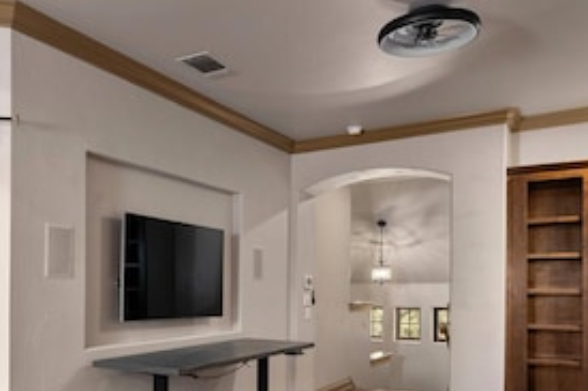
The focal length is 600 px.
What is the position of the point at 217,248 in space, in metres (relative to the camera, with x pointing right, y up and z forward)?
(-0.65, -0.45, 4.88)

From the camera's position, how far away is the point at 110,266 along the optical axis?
12.8 feet

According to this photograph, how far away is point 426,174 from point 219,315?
7.53 ft

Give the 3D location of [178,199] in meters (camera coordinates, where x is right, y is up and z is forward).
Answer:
(-0.91, -0.04, 4.62)

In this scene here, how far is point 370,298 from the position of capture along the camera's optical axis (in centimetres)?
1160

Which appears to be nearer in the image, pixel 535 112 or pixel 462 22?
pixel 462 22

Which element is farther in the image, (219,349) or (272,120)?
(272,120)

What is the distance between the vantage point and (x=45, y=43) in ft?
11.0

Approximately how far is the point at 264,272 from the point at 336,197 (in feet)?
6.42

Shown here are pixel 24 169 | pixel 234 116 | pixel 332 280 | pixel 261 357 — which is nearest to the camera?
pixel 24 169

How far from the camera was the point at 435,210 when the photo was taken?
33.1ft

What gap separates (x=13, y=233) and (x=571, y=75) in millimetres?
3828

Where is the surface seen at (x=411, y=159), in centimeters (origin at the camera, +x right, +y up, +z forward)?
(100, 29, 575)

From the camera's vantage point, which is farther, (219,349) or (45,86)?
(219,349)

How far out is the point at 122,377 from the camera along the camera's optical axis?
3704 mm

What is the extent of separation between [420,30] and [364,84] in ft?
3.96

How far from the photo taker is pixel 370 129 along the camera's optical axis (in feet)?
19.3

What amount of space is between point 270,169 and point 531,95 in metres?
2.20

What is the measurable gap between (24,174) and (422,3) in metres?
2.25

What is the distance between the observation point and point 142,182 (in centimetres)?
424

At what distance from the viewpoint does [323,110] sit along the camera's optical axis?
17.1 ft

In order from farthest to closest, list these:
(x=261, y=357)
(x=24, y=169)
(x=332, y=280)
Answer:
(x=332, y=280), (x=261, y=357), (x=24, y=169)

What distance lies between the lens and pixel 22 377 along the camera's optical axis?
2962 millimetres
